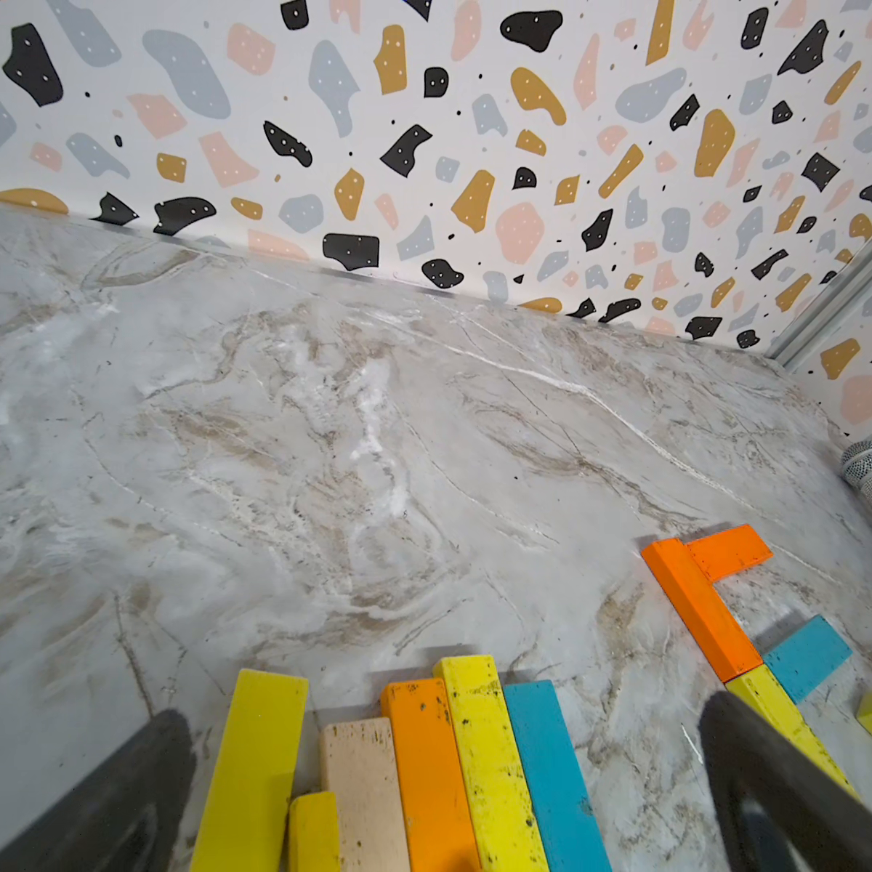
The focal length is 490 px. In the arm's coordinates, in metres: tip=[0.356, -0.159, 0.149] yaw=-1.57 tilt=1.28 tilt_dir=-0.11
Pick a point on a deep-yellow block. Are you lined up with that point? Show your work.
Deep-yellow block: at (240, 843)
Where the gripper would land, going straight down: (321, 841)
Gap right in the picture ≈ -0.026 m
Gap up in the picture ≈ 0.000 m
Picture right, in the arm's axes = (cos(yaw), sin(yaw)) = (cos(-1.57), sin(-1.57)) = (0.001, -1.000)
Picture up, in the arm's axes = (-sin(yaw), cos(yaw)) = (1.000, 0.001)
Move = gap right × picture right + gap up × picture up = -0.026 × (0.001, -1.000) + 0.000 × (1.000, 0.001) = (0.000, 0.026) m
Target = tip + move = (0.356, -0.159) + (0.000, 0.026) = (0.356, -0.133) m
Distance to move = √(0.000² + 0.026²) = 0.026 m
Lined up (within 0.02 m)? 0.026 ≥ 0.02, so no
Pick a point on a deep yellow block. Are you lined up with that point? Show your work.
Deep yellow block: at (758, 688)
Where the gripper would land, going straight down: (321, 841)
Gap right in the picture ≈ 0.256 m
Gap up in the picture ≈ 0.084 m
Picture right, in the arm's axes = (cos(yaw), sin(yaw)) = (cos(-1.57), sin(-1.57)) = (0.001, -1.000)
Picture up, in the arm's axes = (-sin(yaw), cos(yaw)) = (1.000, 0.001)
Move = gap right × picture right + gap up × picture up = 0.256 × (0.001, -1.000) + 0.084 × (1.000, 0.001) = (0.084, -0.256) m
Target = tip + move = (0.356, -0.159) + (0.084, -0.256) = (0.440, -0.415) m
Distance to move = √(0.084² + (-0.256)²) = 0.269 m
Lined up (within 0.02 m)? 0.269 ≥ 0.02, so no
